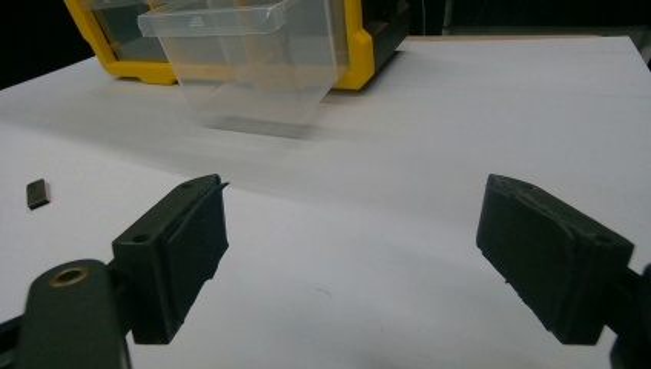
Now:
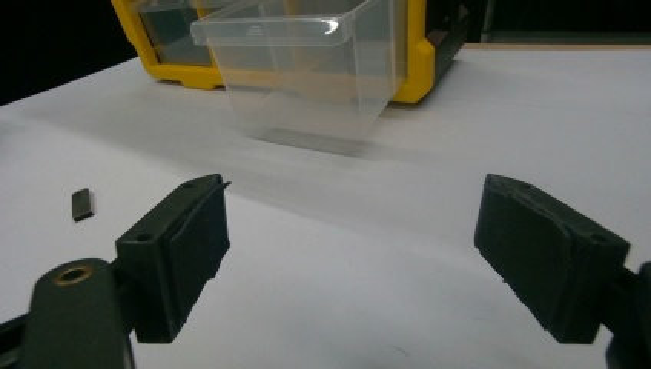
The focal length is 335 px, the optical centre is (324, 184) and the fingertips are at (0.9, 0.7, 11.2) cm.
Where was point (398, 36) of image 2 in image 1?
[336, 28]
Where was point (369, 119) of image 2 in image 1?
[311, 104]
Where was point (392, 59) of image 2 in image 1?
[331, 49]
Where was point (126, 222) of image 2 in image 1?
[83, 207]
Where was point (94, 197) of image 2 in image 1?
[50, 186]
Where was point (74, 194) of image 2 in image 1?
[29, 185]
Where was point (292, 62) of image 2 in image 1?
[245, 56]
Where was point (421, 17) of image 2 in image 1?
[357, 10]
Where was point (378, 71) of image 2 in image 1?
[322, 61]
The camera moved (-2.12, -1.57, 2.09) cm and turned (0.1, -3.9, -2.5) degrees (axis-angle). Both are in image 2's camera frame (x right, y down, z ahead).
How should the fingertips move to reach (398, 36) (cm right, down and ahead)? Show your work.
Same point in image 1: (336, 28)
Lens distortion: small
With the camera's turn undone = (336, 28) rotated by (-0.1, 3.9, 2.5) degrees = (366, 29)
Shift in x = 366 - 398 = -32 px
Pixels from centre = 366 - 324 = 42 px
Depth = (focal length * move right - pixels from centre * move ahead) / shift = (335 * (-2.12) - 42 * 2.09) / (-32) = (-710.2 - 87.78) / (-32) = -797.98 / (-32) = 24.9 cm
Right of the camera = (x - centre x) * depth / focal length = (398 - 324) * 24.9 / 335 = 5.5 cm
Down from the camera = (y - centre y) * depth / focal length = (36 - 184) * 24.9 / 335 = -11.0 cm
Offset = (right, down, depth) - fingertips = (5.5, -11.0, 24.9) - (0.9, 0.7, 11.2) = (4.6, -11.7, 13.7) cm
Between the fingers? no
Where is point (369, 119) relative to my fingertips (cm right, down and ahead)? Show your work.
Same point in image 1: (311, 104)
Lens distortion: small
With the camera's turn undone = (311, 104) rotated by (-0.1, 3.9, 2.5) degrees = (337, 105)
Shift in x = 337 - 369 = -32 px
Pixels from centre = 337 - 324 = 13 px
Depth = (focal length * move right - pixels from centre * move ahead) / shift = (335 * (-2.12) - 13 * 2.09) / (-32) = (-710.2 - 27.17) / (-32) = -737.37 / (-32) = 23.0 cm
Right of the camera = (x - centre x) * depth / focal length = (369 - 324) * 23.0 / 335 = 3.1 cm
Down from the camera = (y - centre y) * depth / focal length = (119 - 184) * 23.0 / 335 = -4.5 cm
Offset = (right, down, depth) - fingertips = (3.1, -4.5, 23.0) - (0.9, 0.7, 11.2) = (2.2, -5.2, 11.8) cm
Between the fingers? no
